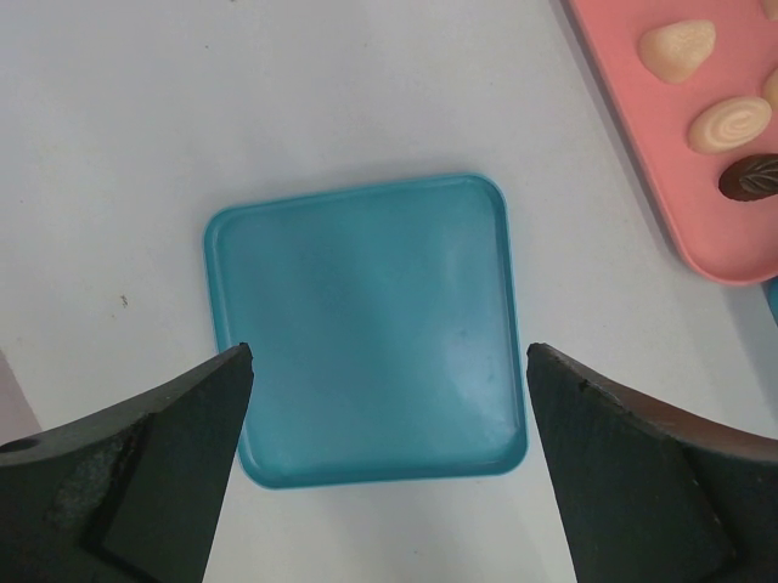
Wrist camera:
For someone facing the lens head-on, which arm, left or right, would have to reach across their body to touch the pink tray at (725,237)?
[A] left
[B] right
B
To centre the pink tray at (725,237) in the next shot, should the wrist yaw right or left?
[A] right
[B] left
A
